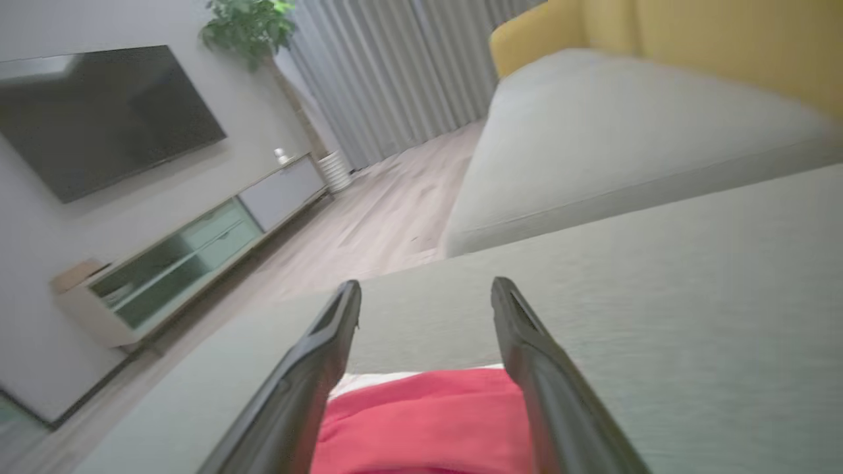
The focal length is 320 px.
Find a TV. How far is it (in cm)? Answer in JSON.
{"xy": [99, 112], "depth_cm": 175.9}
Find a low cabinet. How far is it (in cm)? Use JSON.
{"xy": [185, 263], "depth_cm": 185.8}
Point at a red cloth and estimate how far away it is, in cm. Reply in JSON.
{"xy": [428, 422], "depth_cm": 14.8}
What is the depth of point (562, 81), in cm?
106.9
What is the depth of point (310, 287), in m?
1.54
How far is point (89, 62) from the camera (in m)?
1.75
